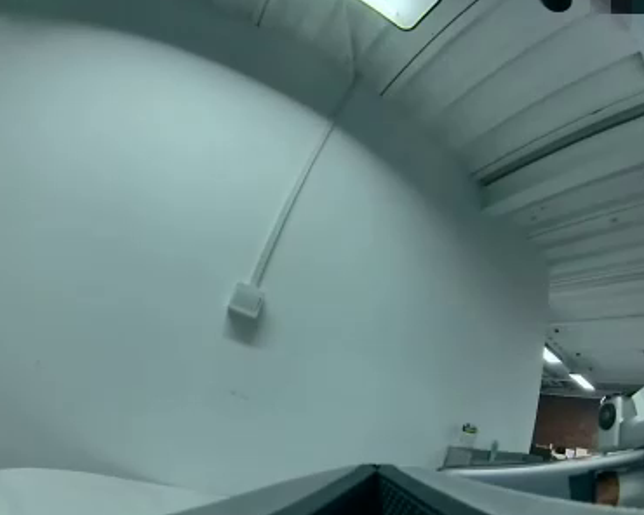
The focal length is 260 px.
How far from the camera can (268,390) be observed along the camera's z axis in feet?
2.315

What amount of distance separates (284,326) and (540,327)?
70.25 inches

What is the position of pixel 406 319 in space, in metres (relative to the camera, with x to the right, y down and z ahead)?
(0.327, 0.233, 0.967)

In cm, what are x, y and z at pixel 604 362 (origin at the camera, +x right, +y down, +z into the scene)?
(445.4, 135.6, 247.9)

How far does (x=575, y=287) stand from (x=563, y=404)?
285.5cm

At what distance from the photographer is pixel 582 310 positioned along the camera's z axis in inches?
75.62

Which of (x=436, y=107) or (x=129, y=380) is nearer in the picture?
(x=129, y=380)

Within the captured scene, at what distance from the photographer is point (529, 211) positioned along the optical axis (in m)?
1.457

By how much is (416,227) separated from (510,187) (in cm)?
71.1

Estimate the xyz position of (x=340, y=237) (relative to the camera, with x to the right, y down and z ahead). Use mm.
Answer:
(64, -72, 959)

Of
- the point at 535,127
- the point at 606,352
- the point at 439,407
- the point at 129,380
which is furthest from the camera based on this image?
the point at 606,352

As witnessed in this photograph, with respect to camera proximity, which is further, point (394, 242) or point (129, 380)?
point (394, 242)

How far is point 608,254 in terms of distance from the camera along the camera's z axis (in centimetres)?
131.3

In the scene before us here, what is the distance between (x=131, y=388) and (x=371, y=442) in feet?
2.555

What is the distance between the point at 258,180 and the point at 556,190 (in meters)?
1.386

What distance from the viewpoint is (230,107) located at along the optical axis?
3.119 feet

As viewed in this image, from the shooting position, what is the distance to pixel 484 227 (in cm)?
137.5

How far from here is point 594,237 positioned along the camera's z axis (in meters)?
1.300

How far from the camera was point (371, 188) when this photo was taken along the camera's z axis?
42.80 inches

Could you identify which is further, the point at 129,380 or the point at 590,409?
the point at 590,409

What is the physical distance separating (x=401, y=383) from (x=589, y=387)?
4.507 metres

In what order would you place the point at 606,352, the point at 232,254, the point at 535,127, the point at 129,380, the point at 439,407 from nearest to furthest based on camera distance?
the point at 129,380 < the point at 232,254 < the point at 439,407 < the point at 535,127 < the point at 606,352

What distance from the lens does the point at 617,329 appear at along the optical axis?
1.814 meters
